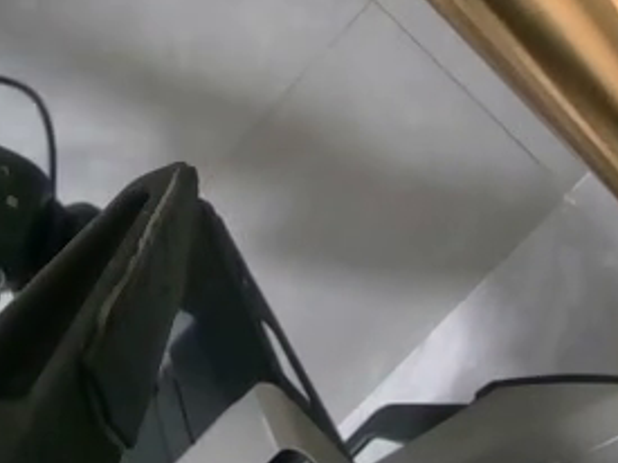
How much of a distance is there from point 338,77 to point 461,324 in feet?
1.327

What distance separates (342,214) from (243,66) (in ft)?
0.656

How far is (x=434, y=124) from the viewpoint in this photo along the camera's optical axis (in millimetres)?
724

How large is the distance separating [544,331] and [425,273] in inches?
6.17

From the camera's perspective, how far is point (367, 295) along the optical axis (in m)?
0.868

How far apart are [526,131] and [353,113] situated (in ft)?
0.648

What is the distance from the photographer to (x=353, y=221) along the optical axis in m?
0.785

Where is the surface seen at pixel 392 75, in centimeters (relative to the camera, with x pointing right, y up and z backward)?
(7.8, 14.6, -67.8)

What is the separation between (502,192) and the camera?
31.59 inches

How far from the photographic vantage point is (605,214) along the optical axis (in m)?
0.843

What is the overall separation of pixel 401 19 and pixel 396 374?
19.96 inches

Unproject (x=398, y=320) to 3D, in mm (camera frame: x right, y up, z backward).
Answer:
(112, -109, -907)

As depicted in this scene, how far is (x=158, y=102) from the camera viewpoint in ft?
2.164

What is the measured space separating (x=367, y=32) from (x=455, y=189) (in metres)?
0.219

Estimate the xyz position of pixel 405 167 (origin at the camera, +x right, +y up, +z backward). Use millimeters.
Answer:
(100, 66, -750)

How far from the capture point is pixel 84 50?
2.029 feet

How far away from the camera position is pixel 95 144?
680mm

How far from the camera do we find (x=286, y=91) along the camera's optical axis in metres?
0.673
